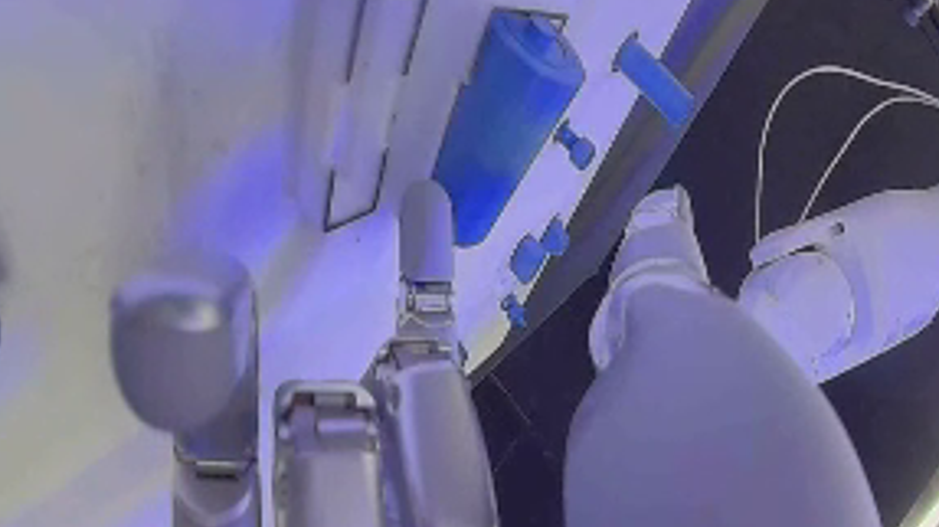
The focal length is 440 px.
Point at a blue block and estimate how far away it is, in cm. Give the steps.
Location: (505, 122)
Opposite edges: (455, 107), (545, 146)
Size in pixels = √((545 − 455)² + (146 − 107)²) = 98 px
True size ≈ 2.7 cm
Distance from the camera = focal length × true size / size in pixels = 440 × 2.7 / 98 = 12.1 cm
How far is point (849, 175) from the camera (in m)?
0.582
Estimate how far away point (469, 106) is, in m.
0.114
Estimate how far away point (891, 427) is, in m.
0.756
